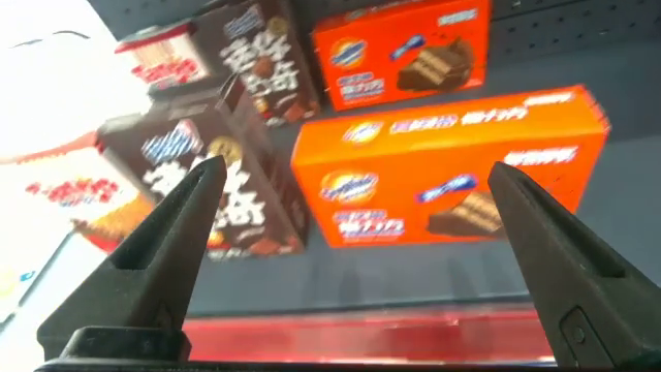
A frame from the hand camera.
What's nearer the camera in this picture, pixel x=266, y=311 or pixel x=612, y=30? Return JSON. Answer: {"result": "pixel x=266, y=311"}
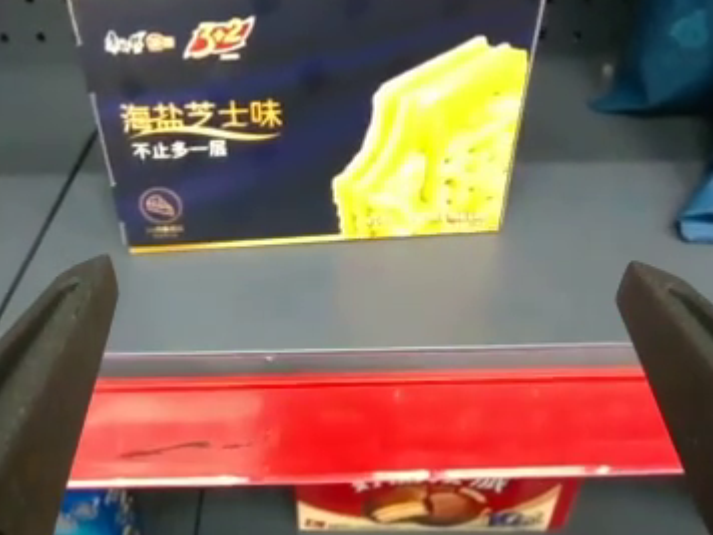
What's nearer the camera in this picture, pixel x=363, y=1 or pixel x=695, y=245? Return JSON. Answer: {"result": "pixel x=363, y=1"}
